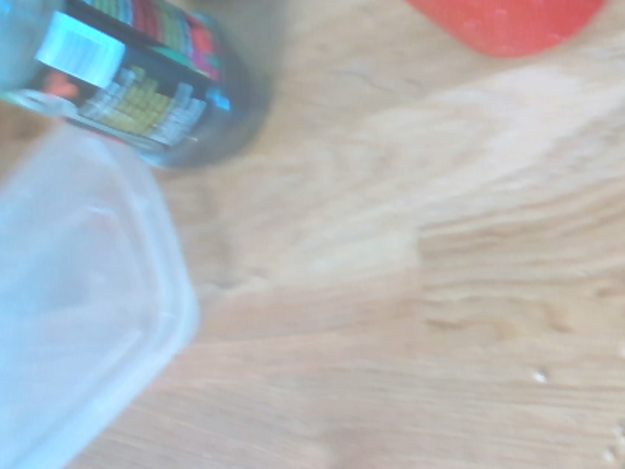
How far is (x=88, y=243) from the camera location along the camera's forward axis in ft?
1.53

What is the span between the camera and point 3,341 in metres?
0.49

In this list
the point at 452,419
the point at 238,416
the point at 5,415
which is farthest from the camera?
the point at 5,415

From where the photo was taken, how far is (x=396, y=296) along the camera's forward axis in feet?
1.15

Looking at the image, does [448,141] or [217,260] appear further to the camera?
[217,260]

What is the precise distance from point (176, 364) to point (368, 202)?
0.12 metres

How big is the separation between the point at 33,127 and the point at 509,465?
1.114 feet

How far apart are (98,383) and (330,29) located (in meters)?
0.20

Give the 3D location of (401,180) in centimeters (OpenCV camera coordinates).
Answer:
(3.5, -2.1, 35.8)

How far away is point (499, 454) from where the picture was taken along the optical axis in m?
0.31

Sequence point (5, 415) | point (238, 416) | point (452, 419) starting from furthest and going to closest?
point (5, 415) > point (238, 416) > point (452, 419)

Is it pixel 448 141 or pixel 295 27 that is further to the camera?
pixel 295 27

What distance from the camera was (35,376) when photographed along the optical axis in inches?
18.56

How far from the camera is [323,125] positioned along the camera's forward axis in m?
0.39

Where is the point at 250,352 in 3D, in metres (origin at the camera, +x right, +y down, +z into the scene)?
(-0.026, 0.050, 0.389)

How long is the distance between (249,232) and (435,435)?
12.7 cm

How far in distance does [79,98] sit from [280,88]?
93 millimetres

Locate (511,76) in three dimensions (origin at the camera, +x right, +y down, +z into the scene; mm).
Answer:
(73, -58, 337)

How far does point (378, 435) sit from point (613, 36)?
166 mm

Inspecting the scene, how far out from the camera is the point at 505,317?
320 mm

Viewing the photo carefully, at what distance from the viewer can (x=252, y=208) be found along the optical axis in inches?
15.90

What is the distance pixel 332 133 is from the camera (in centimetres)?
38.4
